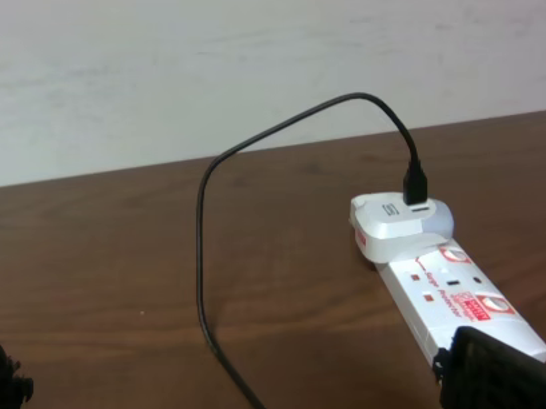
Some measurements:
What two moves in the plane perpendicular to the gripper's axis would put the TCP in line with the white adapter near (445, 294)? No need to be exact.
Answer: Right by 0.15 m and down by 0.10 m.
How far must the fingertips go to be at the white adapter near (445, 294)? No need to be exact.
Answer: 0.25 m.
